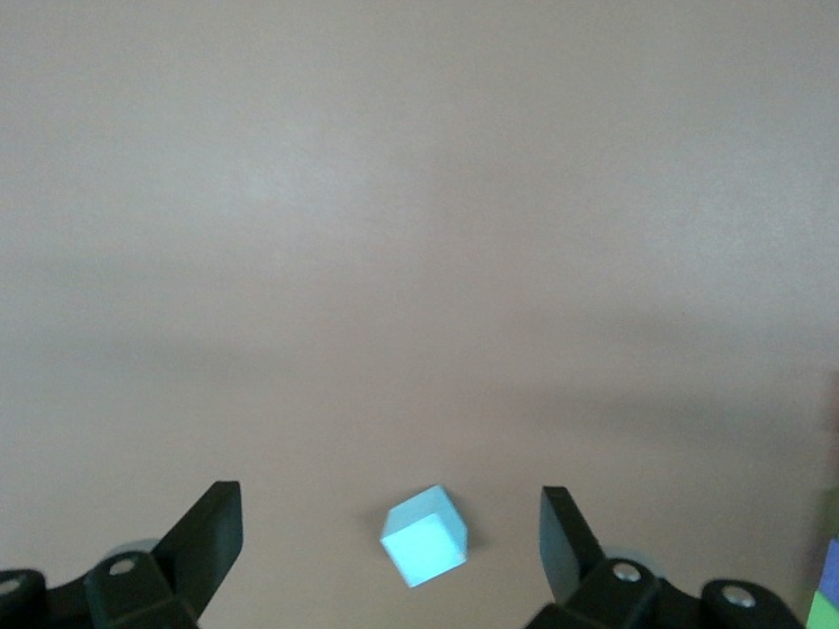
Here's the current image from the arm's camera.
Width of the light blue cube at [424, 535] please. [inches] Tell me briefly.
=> The physical width of the light blue cube at [424, 535] comes out to 3.3 inches.
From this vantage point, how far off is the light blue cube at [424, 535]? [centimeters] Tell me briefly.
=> The range from the camera to the light blue cube at [424, 535] is 48.4 centimeters.
